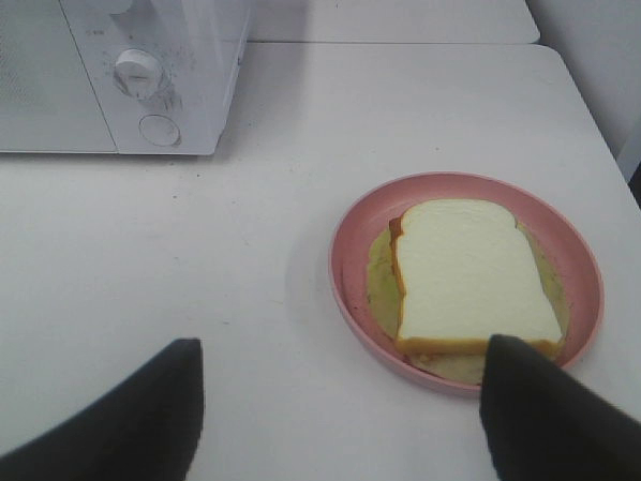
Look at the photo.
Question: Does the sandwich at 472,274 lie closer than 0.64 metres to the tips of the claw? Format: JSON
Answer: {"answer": true}

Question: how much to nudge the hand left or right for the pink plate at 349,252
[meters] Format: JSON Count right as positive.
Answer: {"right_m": 0.013}

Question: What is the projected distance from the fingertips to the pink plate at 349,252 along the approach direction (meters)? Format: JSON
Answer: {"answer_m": 0.311}

